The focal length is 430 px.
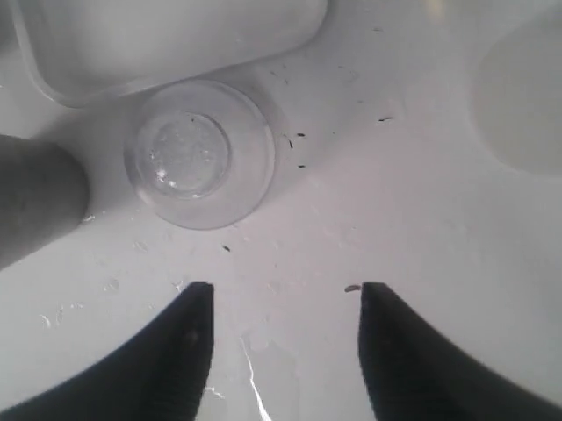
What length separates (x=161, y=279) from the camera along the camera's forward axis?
0.273 meters

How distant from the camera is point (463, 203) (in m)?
0.262

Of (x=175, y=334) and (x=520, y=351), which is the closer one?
(x=175, y=334)

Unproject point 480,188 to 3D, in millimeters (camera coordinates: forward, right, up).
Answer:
(261, 121, 2)

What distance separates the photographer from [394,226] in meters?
0.264

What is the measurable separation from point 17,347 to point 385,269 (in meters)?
0.240

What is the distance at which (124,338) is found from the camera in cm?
27.7

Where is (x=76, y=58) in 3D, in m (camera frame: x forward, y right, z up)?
(0.265, -0.123, 0.081)

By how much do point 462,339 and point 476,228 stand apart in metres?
0.069

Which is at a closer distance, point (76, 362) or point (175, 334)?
point (175, 334)

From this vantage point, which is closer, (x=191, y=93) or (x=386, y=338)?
(x=386, y=338)

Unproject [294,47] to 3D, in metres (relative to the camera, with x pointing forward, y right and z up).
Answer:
(0.259, 0.009, 0.086)

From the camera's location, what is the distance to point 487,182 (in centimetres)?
26.1

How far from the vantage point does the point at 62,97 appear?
0.260 metres

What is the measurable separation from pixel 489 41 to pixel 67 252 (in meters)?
0.287

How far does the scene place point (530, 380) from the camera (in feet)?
0.875

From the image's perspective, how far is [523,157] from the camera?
259 millimetres

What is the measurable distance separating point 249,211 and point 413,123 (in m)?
0.112

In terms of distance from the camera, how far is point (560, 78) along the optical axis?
0.838 ft

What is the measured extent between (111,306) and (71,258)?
40 mm

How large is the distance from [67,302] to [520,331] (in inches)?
11.06
